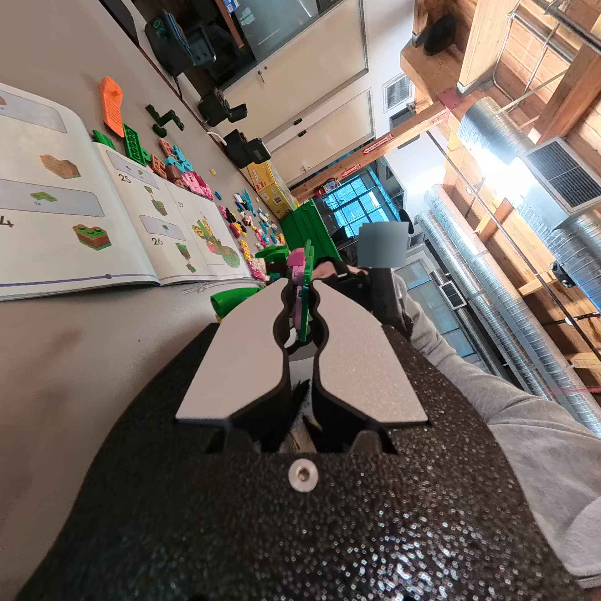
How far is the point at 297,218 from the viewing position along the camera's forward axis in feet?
2.683

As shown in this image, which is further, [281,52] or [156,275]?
[281,52]

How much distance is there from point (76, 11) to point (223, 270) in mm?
312

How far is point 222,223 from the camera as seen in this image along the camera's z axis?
1.250 ft

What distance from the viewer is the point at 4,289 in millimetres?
112

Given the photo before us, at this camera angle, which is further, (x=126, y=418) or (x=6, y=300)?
(x=6, y=300)

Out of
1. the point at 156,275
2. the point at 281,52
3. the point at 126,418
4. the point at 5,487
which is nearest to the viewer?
the point at 126,418

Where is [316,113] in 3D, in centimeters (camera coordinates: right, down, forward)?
(26.8, -310.7, 418.9)

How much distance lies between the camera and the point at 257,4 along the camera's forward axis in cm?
291.8

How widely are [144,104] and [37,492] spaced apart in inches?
15.91

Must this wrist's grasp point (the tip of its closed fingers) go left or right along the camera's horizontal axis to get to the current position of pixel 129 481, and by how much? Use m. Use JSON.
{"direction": "left", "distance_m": 0.036}

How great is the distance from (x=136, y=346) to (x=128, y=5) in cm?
62.4

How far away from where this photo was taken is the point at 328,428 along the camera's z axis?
7.5 cm

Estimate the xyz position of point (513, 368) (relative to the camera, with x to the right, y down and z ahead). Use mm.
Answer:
(3893, 1252, 4615)

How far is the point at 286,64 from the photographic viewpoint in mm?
3499

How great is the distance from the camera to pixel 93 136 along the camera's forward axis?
0.690ft

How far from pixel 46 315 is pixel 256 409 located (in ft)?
0.423

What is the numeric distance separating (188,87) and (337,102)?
4639 millimetres

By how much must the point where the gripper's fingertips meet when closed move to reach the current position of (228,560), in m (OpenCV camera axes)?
(-0.012, 0.050, -0.104)

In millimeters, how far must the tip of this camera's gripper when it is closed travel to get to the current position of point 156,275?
125

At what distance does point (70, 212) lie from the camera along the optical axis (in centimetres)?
14.8

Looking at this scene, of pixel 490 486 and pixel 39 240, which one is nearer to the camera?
pixel 490 486

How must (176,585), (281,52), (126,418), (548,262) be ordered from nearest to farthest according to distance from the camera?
1. (176,585)
2. (126,418)
3. (281,52)
4. (548,262)

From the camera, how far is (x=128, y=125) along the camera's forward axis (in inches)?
10.39

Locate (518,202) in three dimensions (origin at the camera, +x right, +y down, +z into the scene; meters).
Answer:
(2.164, -0.973, 2.500)

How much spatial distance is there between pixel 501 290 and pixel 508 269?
978 millimetres

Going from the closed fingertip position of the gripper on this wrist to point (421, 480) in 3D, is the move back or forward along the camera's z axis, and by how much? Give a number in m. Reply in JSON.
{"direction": "back", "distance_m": 0.095}
